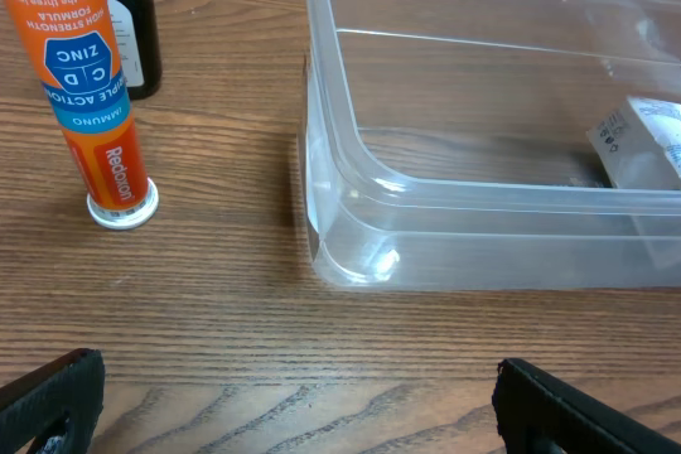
(1) Does the dark bottle at pixel (146, 63) fall short of being as far from the camera as the orange tube at pixel (64, 29)?
Solution: no
(2) By the rule that equal-sized things look smaller with distance, which of two equal-sized objects at these positions would seem smallest, the orange tube at pixel (64, 29) or the dark bottle at pixel (146, 63)?
Solution: the dark bottle
(3) If the robot kept only the right half of the image, would the dark bottle at pixel (146, 63) still be visible?
Solution: no
